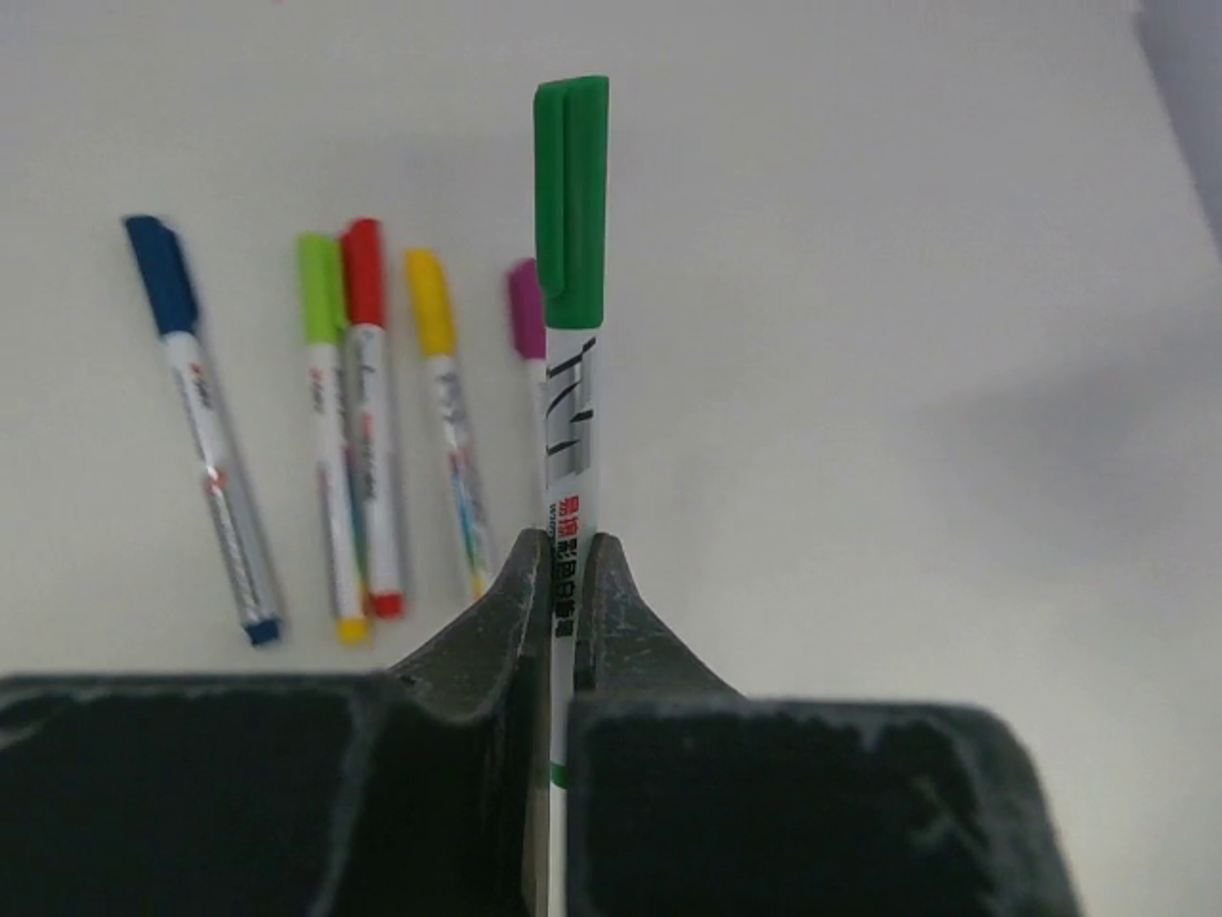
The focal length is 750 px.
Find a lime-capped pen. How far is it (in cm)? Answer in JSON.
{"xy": [319, 266], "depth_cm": 25.8}
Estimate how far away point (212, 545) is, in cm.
23.1
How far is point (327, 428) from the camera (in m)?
0.247
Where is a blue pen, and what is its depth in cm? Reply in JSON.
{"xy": [155, 243], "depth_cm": 23.8}
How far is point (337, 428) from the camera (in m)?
0.247
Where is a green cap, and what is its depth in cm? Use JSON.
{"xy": [569, 106], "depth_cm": 11.6}
